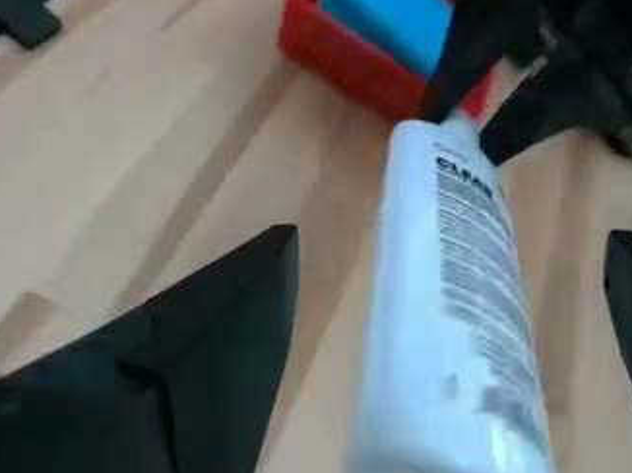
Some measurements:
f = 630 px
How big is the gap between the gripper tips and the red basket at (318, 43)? around 0.323 metres
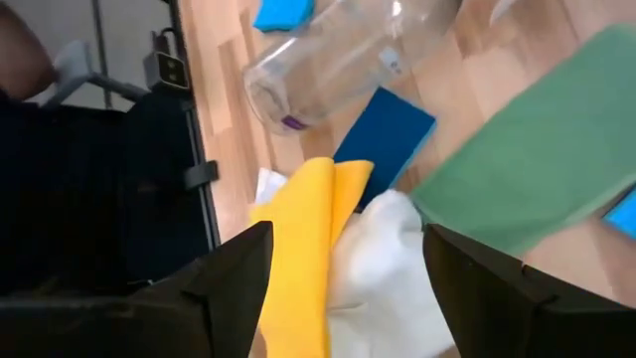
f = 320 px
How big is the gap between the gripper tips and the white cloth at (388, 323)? around 0.183 metres
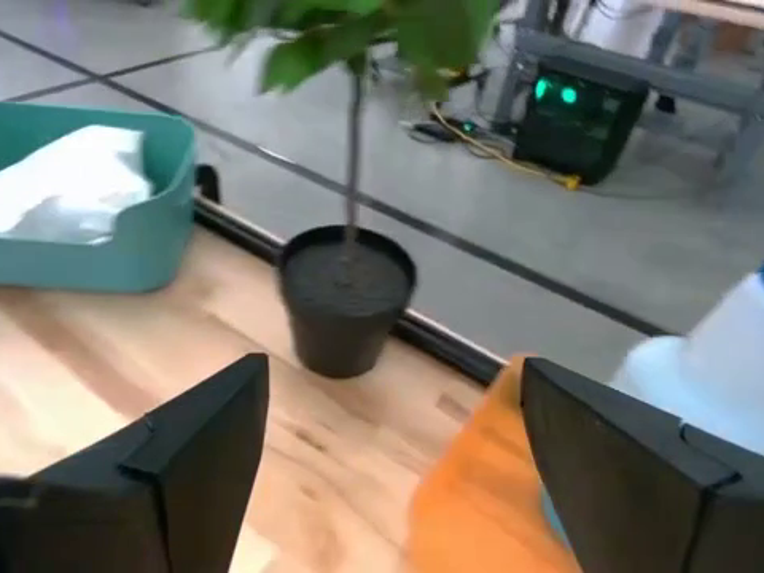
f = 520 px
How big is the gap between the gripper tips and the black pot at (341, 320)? around 0.294 metres
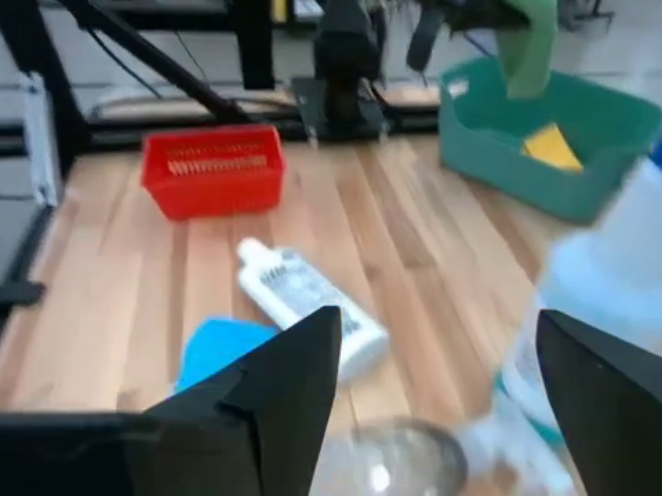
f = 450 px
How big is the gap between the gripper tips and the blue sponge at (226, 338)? around 0.316 metres
